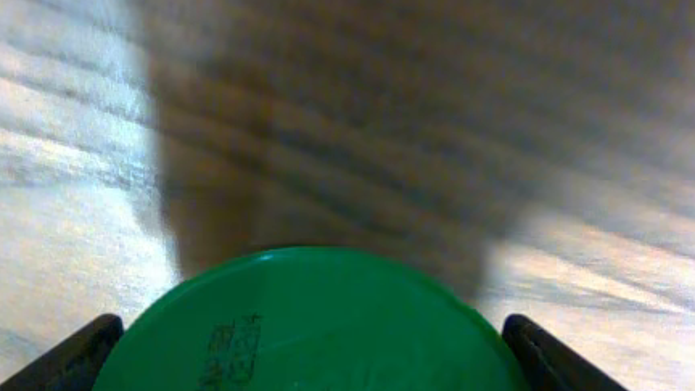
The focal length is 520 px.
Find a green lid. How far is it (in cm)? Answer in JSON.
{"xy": [308, 351], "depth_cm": 7.9}
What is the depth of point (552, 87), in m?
0.09
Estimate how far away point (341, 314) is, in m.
0.08
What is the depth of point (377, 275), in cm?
8.6
